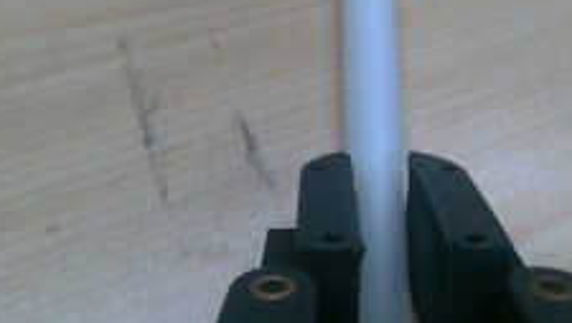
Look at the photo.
Input: What's the camera depth reading for the white tube @ <369, 57> in mm?
Output: 114mm
Input: What's the as-the-crow-flies distance from the worktop @ <36, 19> to the surface at <34, 77> in mm?
Output: 17mm
Input: Of the worktop @ <36, 19> and the surface at <415, 288>, which has the smaller depth?
Output: The surface at <415, 288>
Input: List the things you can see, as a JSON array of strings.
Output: ["black gripper fingers", "long pale cylindrical rod", "light wood-grain surface", "dark scuff marks"]
Input: Say how far the white tube @ <369, 57> is from the surface at <293, 13>. Give it in mm.
Output: 32mm
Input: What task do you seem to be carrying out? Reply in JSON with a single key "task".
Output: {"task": "gripping or releasing a long pale rod"}
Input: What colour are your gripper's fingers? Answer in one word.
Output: Black
